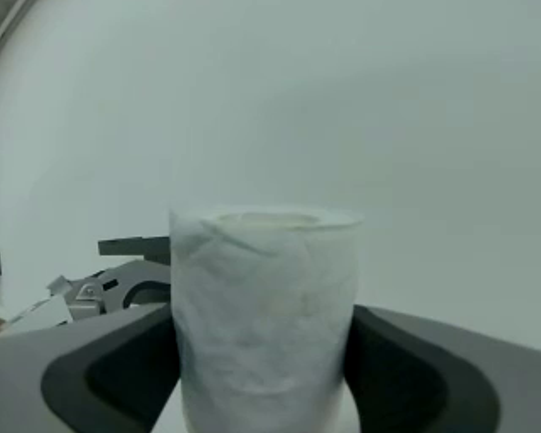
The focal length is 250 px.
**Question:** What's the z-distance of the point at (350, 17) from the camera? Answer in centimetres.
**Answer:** approximately 27.5 centimeters

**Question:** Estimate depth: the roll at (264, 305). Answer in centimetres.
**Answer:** approximately 8.1 centimeters

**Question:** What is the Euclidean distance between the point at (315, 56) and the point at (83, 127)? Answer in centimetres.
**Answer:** approximately 53.1 centimeters

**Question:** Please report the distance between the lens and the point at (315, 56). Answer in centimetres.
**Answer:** approximately 29.6 centimeters

